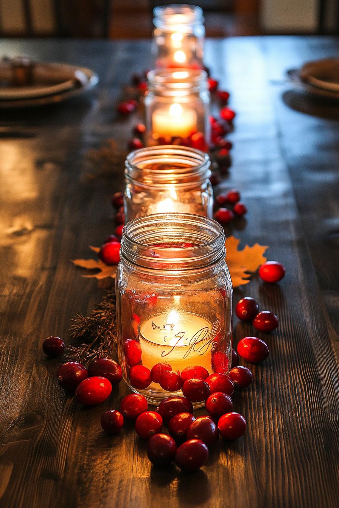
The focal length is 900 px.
length of the jar rim at (178, 233) (cm): 7.1
the glass mason jar with embossed text at (172, 303) depth value (cm): 60.5
the cranberry at (93, 391) distance from viewpoint (cm): 59.8
gripper opening for the lit candle at (177, 340) (cm): 4.9
the glass mason jar with embossed text at (172, 303) measured width (cm): 7.6
sensor-to-lit candle at (177, 340) distance (cm): 60.3
est. length of the glass mason jar with embossed text at (172, 303) (cm): 12.4
